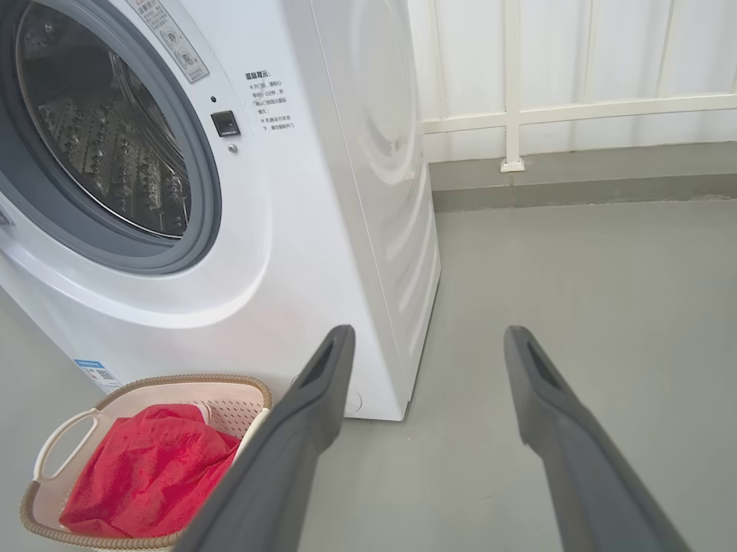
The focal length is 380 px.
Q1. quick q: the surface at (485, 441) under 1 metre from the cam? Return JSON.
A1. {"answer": true}

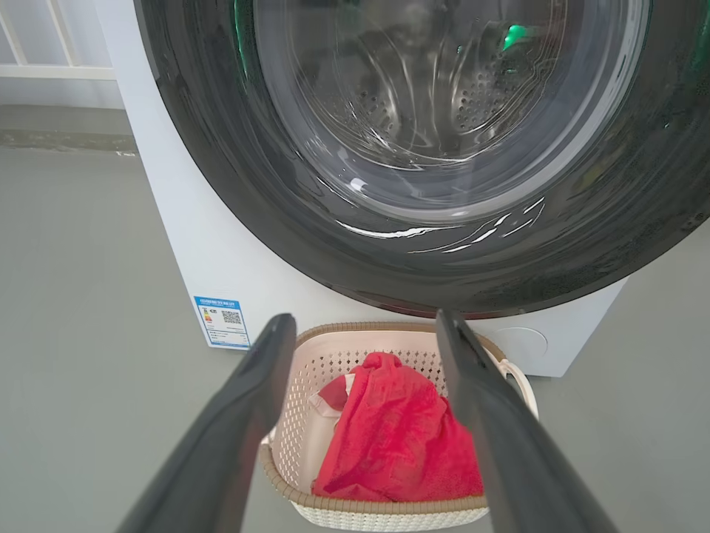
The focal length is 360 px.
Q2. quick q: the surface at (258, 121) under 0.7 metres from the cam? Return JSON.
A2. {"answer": true}

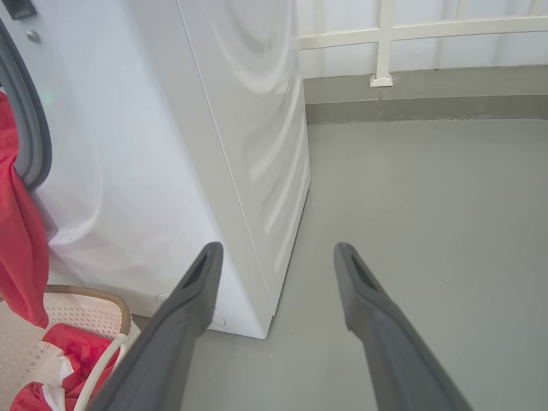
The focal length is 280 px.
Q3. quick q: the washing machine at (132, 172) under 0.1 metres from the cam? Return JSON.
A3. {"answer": false}

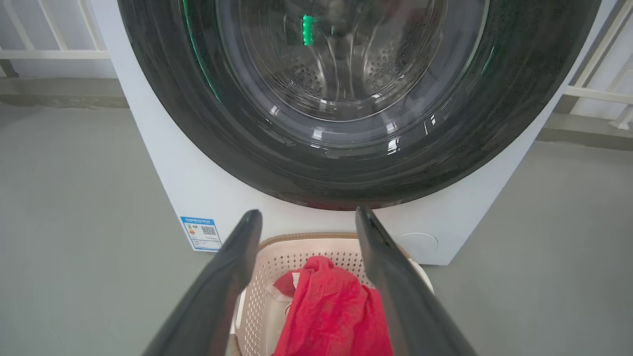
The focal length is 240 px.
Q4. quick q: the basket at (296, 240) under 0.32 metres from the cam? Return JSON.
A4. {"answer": false}

